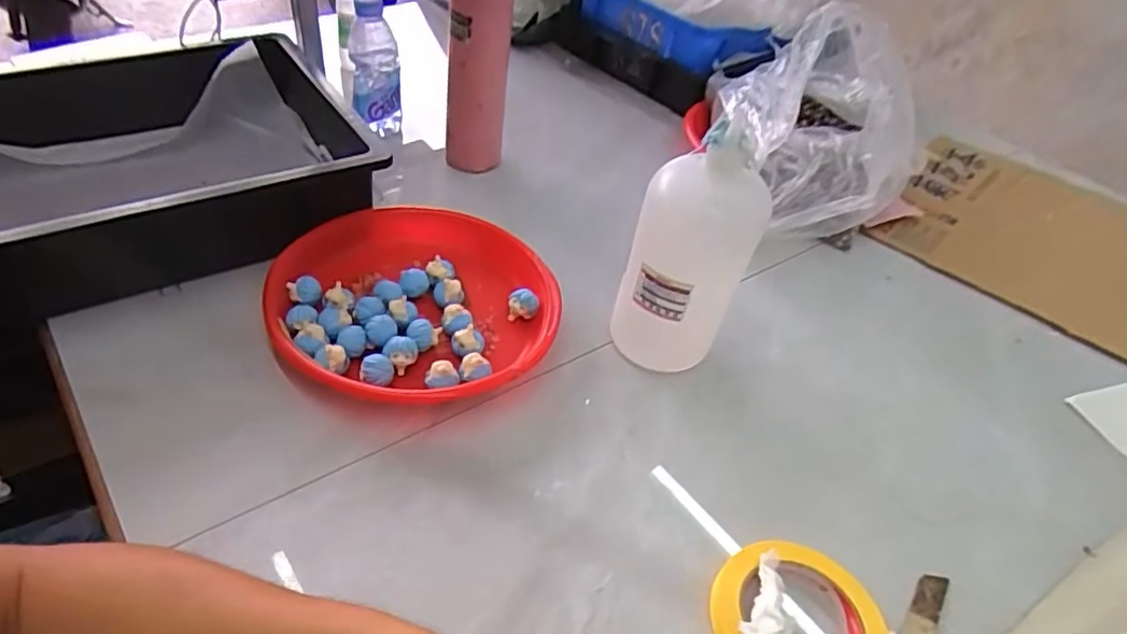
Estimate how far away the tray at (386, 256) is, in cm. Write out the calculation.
Opposite edges: (262, 304), (561, 304)
True size ≈ 27.3 cm
Size in the image = 561 - 262 = 299 px
Focal length ≈ 660 px
Distance = focal length · true size / size in the image = 660 · 27.3 / 299 = 60.3 cm
